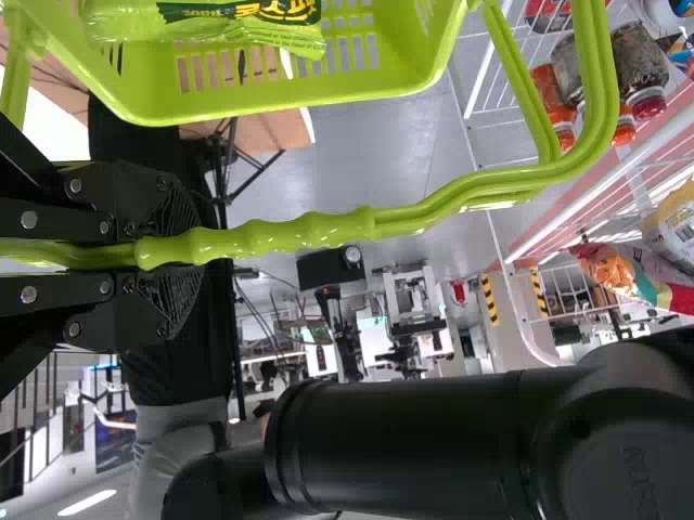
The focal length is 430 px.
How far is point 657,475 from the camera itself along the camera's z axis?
15.2 centimetres

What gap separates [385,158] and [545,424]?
2269 millimetres

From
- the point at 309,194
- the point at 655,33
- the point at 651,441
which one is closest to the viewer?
the point at 651,441

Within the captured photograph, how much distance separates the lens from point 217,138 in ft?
4.723

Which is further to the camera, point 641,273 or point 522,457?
point 641,273

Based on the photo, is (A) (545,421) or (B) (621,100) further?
(B) (621,100)

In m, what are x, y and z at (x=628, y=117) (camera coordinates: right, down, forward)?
(0.406, -0.200, 0.607)

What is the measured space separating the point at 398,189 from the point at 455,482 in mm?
2649

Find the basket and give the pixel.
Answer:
[271,103]

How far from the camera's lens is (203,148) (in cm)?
149.9

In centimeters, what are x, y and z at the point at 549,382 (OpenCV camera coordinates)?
(9.1, 5.7, 19.0)

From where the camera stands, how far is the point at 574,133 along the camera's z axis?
63.7 centimetres

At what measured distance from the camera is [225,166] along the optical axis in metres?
1.380

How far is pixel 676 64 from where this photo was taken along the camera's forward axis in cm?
45.7

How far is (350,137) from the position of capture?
82.70 inches

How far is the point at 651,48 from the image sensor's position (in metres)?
0.564

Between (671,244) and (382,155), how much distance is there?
1.908m

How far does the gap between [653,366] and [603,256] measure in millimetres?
360
